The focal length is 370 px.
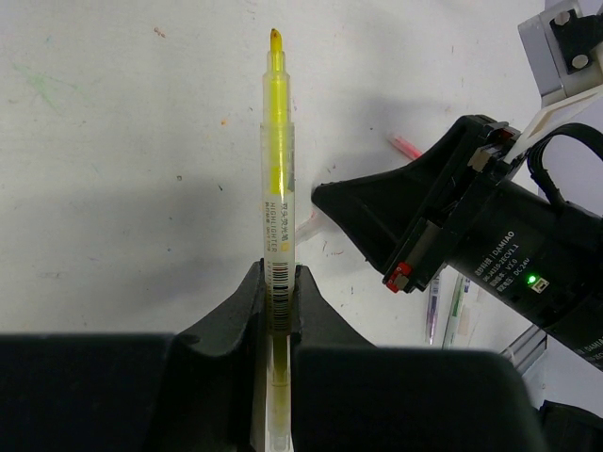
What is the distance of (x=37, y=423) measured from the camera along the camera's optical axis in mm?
30

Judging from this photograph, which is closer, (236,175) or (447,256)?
(447,256)

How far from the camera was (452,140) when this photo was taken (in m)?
0.186

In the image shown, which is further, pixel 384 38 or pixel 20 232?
pixel 384 38

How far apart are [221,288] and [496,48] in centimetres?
45.4

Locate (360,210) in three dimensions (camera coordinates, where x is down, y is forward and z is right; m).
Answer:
(-0.012, 0.242, 0.039)

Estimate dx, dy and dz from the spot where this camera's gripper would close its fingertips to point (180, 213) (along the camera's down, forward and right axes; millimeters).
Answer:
(-26, 57, -61)

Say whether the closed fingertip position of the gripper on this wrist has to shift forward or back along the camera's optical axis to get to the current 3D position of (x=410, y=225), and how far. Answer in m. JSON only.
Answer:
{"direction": "forward", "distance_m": 0.057}

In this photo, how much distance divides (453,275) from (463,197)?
0.904 ft

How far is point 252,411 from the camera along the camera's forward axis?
61 millimetres

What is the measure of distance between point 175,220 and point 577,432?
1.522 ft

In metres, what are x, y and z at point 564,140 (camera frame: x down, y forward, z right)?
(-0.146, 0.608, 0.441)

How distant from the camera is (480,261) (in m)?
0.188

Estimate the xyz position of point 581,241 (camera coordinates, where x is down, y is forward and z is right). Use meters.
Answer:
(0.006, 0.170, 0.131)

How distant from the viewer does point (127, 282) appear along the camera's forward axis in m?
0.191

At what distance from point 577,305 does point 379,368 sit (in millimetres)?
180

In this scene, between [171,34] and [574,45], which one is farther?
[171,34]

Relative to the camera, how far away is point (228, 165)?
0.224 metres

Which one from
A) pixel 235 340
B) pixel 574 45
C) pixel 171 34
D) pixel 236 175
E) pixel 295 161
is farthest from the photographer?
pixel 295 161

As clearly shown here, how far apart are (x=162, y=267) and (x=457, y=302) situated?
13.69 inches

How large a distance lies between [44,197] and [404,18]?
0.317 m

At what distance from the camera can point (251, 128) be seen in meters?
0.232

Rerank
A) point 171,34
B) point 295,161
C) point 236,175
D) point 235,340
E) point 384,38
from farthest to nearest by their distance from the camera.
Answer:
point 384,38, point 295,161, point 236,175, point 171,34, point 235,340

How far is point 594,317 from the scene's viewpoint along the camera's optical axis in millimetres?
164

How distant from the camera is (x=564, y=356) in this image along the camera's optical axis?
2.177ft

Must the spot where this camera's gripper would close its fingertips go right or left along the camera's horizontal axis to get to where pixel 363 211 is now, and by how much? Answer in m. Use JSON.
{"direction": "right", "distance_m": 0.047}

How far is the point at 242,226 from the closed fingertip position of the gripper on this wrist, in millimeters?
92
